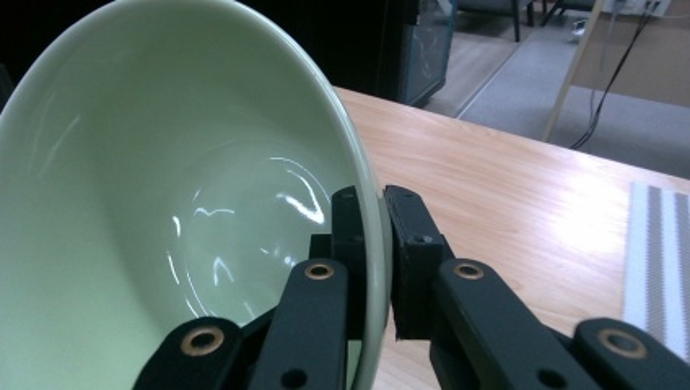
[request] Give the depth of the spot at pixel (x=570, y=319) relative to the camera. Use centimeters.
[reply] The camera sees the spot at pixel (x=570, y=319) at a depth of 26 centimetres.
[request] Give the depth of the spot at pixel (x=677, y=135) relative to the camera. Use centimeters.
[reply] The camera sees the spot at pixel (x=677, y=135) at a depth of 164 centimetres.
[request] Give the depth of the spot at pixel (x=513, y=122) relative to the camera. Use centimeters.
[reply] The camera sees the spot at pixel (x=513, y=122) at a depth of 178 centimetres.
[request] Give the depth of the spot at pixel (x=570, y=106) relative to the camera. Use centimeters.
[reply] The camera sees the spot at pixel (x=570, y=106) at a depth of 175 centimetres.
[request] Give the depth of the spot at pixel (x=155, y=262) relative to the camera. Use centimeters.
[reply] The camera sees the spot at pixel (x=155, y=262) at a depth of 16 centimetres.
